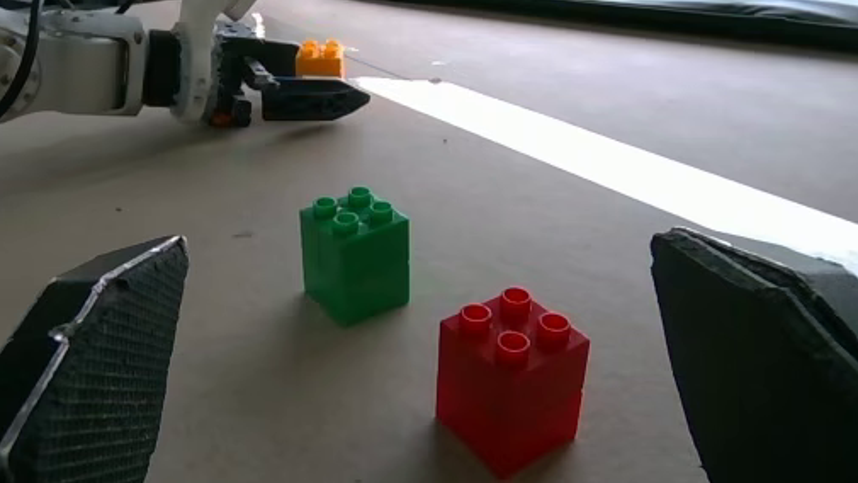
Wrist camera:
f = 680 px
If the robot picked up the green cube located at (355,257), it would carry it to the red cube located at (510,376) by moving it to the right in the frame.
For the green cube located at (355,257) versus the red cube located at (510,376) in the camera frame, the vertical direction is up.
